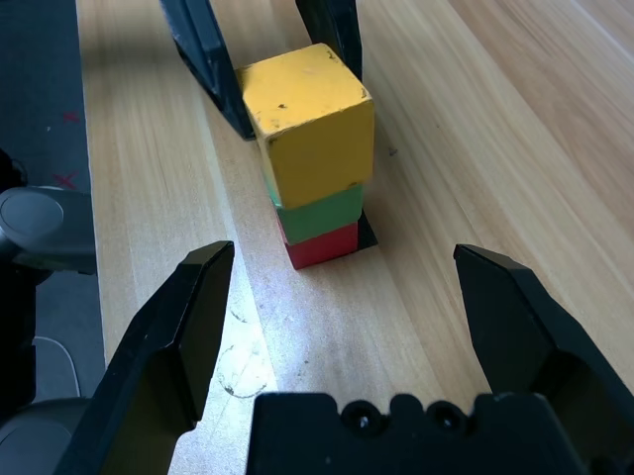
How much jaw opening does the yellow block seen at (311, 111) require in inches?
About 1.6 inches.
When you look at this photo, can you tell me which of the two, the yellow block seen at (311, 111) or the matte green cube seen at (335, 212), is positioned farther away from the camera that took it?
The matte green cube.
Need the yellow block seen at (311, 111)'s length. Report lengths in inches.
About 2.2 inches.
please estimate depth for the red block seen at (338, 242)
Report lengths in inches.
About 8.6 inches.
